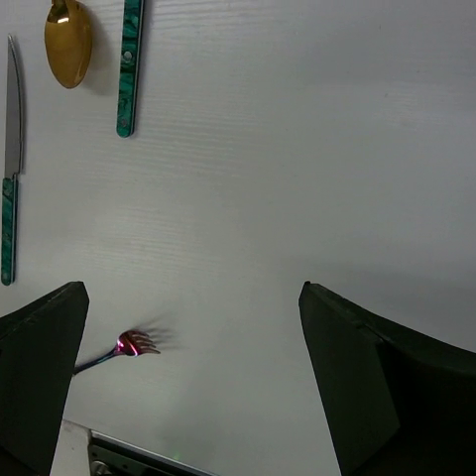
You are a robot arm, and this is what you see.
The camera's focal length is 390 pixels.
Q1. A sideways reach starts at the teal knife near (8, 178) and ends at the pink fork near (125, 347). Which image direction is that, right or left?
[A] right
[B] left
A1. A

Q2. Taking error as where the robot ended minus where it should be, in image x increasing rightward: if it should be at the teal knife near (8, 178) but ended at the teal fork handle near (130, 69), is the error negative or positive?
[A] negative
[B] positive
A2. B

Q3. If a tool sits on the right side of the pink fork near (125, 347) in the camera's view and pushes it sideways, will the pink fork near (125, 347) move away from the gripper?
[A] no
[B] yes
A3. B

